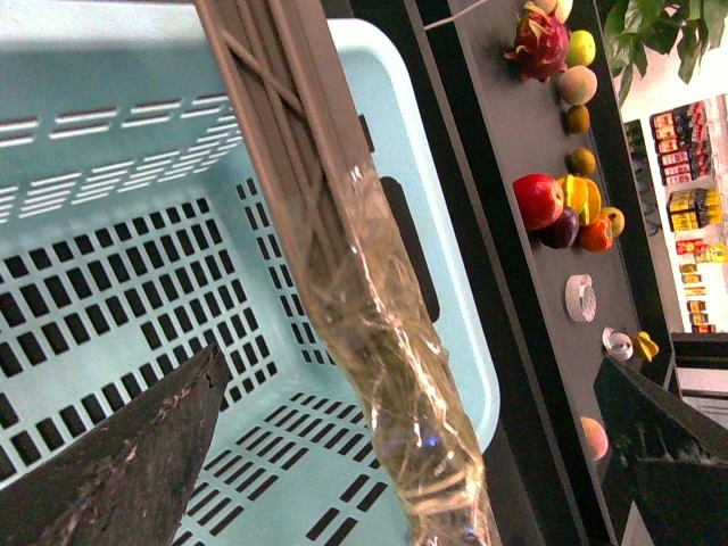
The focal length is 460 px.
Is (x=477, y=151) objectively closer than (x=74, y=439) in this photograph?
No

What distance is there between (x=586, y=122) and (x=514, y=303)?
61.0 centimetres

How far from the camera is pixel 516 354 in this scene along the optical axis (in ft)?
2.17

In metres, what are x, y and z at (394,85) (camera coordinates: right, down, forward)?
(0.018, -0.116, 0.272)

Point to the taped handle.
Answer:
(387, 398)

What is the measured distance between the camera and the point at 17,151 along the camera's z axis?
18.6 cm

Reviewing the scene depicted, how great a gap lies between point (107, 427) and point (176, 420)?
12 millimetres

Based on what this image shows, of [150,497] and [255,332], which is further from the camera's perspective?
[255,332]

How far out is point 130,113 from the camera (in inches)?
7.87

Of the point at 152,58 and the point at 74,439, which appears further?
the point at 74,439

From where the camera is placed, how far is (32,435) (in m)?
0.28

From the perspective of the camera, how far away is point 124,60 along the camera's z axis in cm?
16.1

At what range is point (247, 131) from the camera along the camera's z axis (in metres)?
0.09

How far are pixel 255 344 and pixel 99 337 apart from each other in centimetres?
12.7

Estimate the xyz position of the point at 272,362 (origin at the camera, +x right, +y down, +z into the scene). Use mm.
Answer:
(-84, 77, 417)

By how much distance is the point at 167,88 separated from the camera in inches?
7.64

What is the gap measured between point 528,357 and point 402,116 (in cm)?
49.9

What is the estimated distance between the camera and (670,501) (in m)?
0.08
